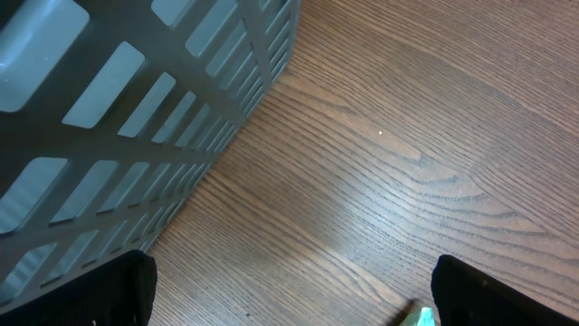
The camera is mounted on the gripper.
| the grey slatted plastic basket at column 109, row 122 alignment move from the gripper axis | left 6.3 centimetres, up 4.0 centimetres |
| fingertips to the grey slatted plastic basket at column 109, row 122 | 7.9 centimetres |
